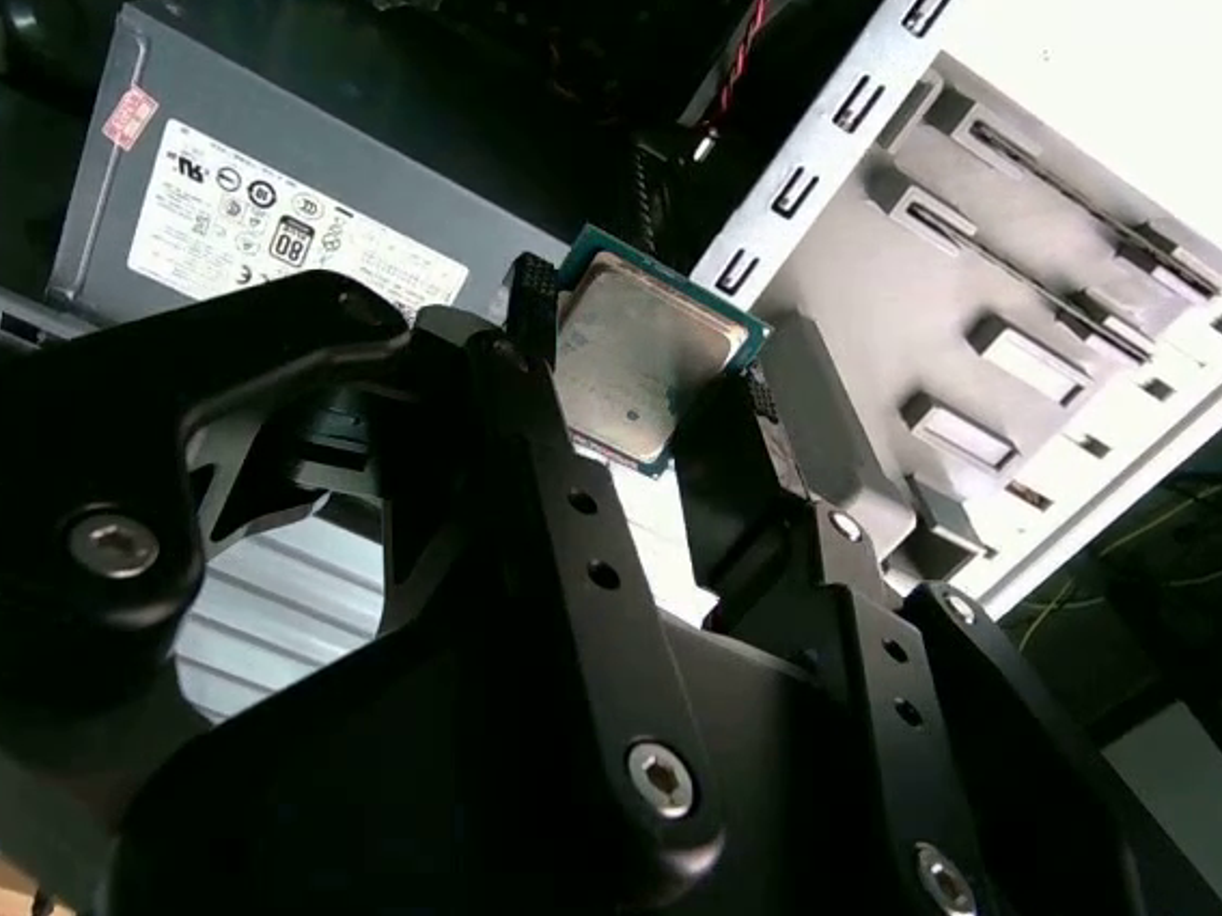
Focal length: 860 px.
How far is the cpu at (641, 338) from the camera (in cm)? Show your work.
True span ≈ 3.4 cm
Endpoints: (584, 440), (677, 277)
Span in pixels = sqrt((677 - 584)^2 + (440 - 277)^2) = 188 px
Distance = focal length * true span / span in pixels = 860 * 3.4 / 188 = 15.6 cm
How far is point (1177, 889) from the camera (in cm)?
8.2
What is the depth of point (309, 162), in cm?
20.2
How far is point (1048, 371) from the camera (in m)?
0.392
